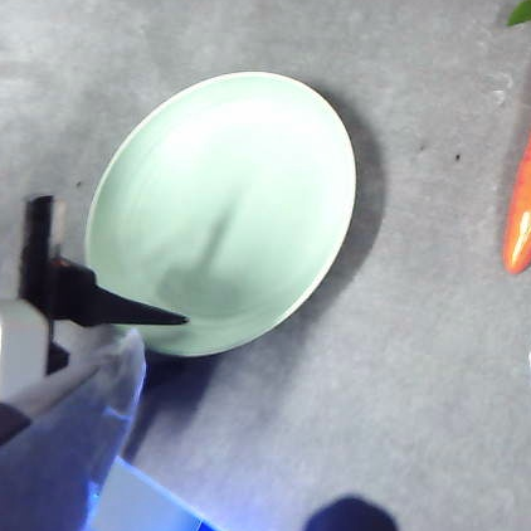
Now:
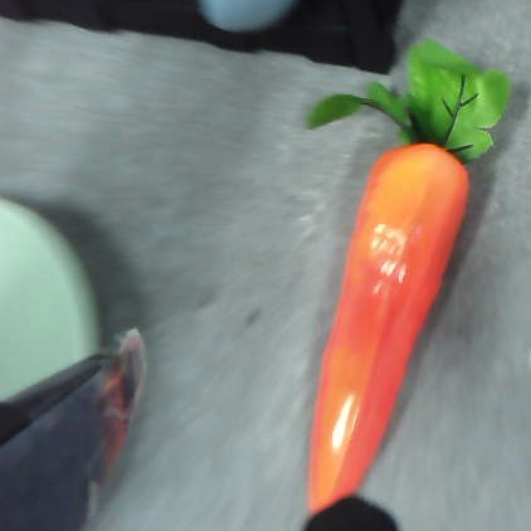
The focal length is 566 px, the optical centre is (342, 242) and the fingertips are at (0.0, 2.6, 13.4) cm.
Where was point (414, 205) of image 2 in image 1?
out of view
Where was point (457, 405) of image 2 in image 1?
out of view
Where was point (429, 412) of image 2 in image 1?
out of view
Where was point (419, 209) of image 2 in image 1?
out of view
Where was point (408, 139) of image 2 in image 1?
out of view
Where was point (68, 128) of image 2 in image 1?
[316, 36]
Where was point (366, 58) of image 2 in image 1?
out of view
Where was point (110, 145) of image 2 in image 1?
[347, 46]
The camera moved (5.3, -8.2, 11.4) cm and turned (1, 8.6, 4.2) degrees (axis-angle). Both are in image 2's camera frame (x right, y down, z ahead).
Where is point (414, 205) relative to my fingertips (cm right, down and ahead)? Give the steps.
Same point in image 1: out of view, so can't triangulate
Depth ≈ 20.7 cm
Right of the camera = (x - centre x) * depth / focal length = (414 - 342) * 20.7 / 566 = 2.6 cm
Down from the camera = (y - centre y) * depth / focal length = (205 - 242) * 20.7 / 566 = -1.4 cm
Offset = (right, down, depth) - fingertips = (2.6, -1.4, 20.7) - (0.0, 2.6, 13.4) = (2.6, -4.0, 7.3) cm
Between the fingers? no
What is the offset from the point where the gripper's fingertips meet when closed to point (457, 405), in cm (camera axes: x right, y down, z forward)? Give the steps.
Same point in image 1: out of view, so can't triangulate
Depth ≈ 21.5 cm
Right of the camera = (x - centre x) * depth / focal length = (457 - 342) * 21.5 / 566 = 4.4 cm
Down from the camera = (y - centre y) * depth / focal length = (405 - 242) * 21.5 / 566 = 6.2 cm
Offset = (right, down, depth) - fingertips = (4.4, 6.2, 21.5) - (0.0, 2.6, 13.4) = (4.4, 3.6, 8.1) cm
Between the fingers? no
